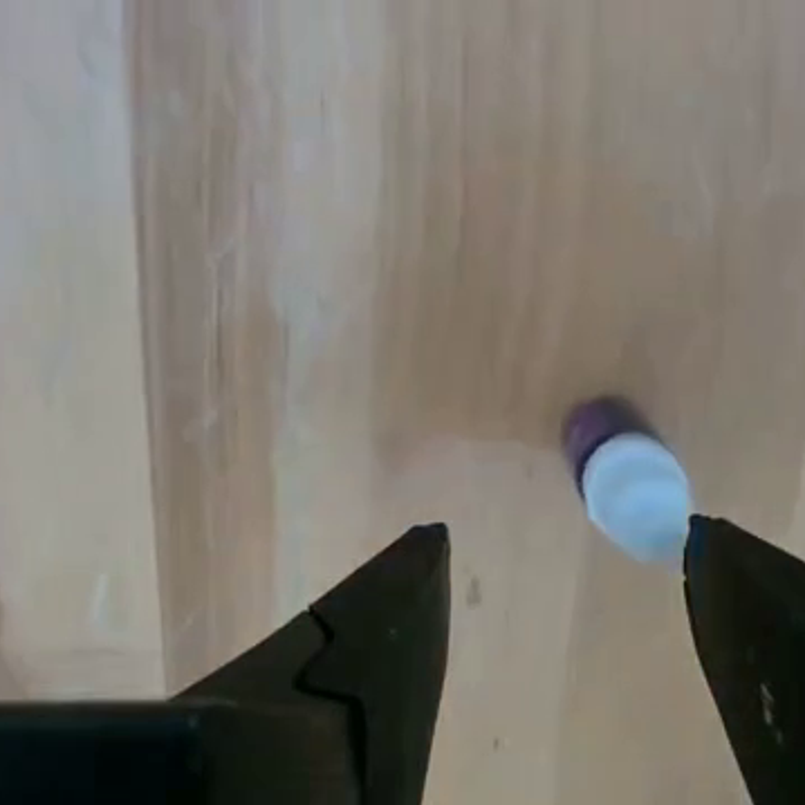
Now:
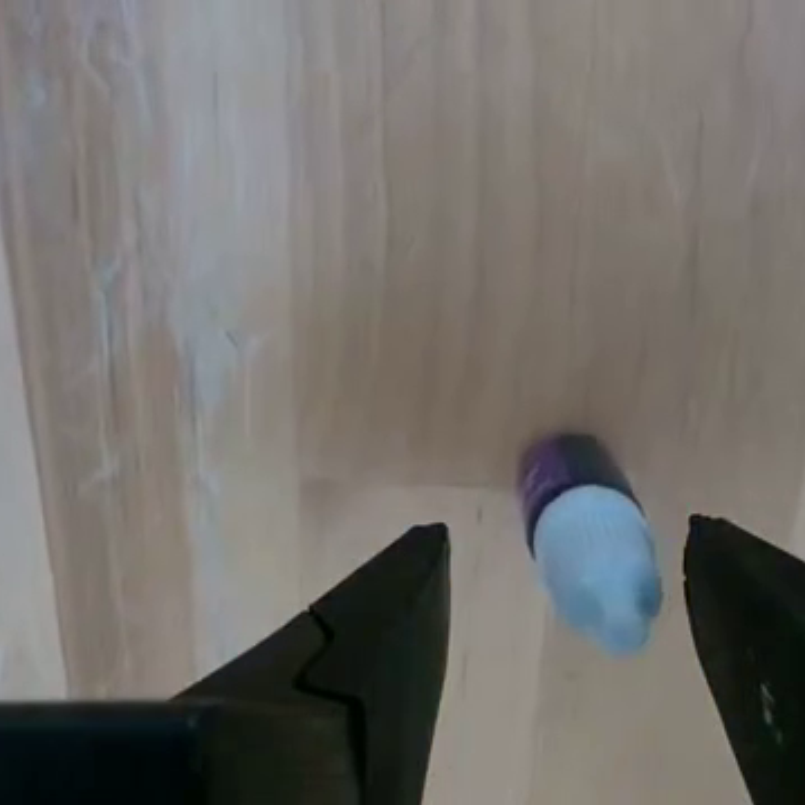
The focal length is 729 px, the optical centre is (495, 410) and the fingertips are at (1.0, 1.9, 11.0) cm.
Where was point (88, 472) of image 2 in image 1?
[192, 419]
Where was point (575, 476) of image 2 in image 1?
[615, 429]
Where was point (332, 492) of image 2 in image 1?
[401, 443]
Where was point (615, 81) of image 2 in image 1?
[658, 103]
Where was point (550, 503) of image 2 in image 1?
[595, 451]
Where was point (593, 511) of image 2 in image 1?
[634, 454]
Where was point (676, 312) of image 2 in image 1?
[702, 298]
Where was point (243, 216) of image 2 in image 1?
[339, 207]
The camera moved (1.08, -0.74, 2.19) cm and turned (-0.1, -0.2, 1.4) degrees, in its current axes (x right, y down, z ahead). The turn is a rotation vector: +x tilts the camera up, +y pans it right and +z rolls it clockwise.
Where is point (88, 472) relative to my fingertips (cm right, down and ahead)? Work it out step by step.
In image 1: (192, 419)
Lens distortion: small
Without the rotation = (192, 419) rotated by (0.1, 0.2, -1.4) degrees = (195, 425)
Shift in x = 195 − 88 = 107 px
Pixels from centre = 195 − 495 = -300 px
Depth = (focal length × move right − pixels from centre × move ahead) ÷ shift = (729 × 1.08 − (-300) × 2.19) ÷ 107 = (787.32 − (-657)) ÷ 107 = 1444.32 ÷ 107 = 13.5 cm
Right of the camera = (x − centre x) × depth ÷ focal length = (88 − 495) × 13.5 ÷ 729 = -7.5 cm
Down from the camera = (y − centre y) × depth ÷ focal length = (472 − 410) × 13.5 ÷ 729 = 1.1 cm
Offset = (right, down, depth) − fingertips = (-7.5, 1.1, 13.5) − (1.0, 1.9, 11.0) = (-8.5, -0.8, 2.5) cm
Between the fingers? no
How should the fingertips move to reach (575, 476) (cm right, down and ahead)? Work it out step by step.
In image 1: (615, 429)
Lens distortion: small
Without the rotation = (615, 429) rotated by (0.1, 0.2, -1.4) degrees = (618, 425)
Shift in y = 425 − 476 = -51 px
Pixels from centre = 425 − 410 = 15 px
Depth = (focal length × move down − pixels from centre × move ahead) ÷ shift = (729 × (-0.74) − 15 × 2.19) ÷ (-51) = (-539.46 − 32.85) ÷ (-51) = -572.31 ÷ (-51) = 11.2 cm
Right of the camera = (x − centre x) × depth ÷ focal length = (575 − 495) × 11.2 ÷ 729 = 1.2 cm
Down from the camera = (y − centre y) × depth ÷ focal length = (476 − 410) × 11.2 ÷ 729 = 1.0 cm
Offset = (right, down, depth) − fingertips = (1.2, 1.0, 11.2) − (1.0, 1.9, 11.0) = (0.2, -0.9, 0.2) cm
Between the fingers? maybe
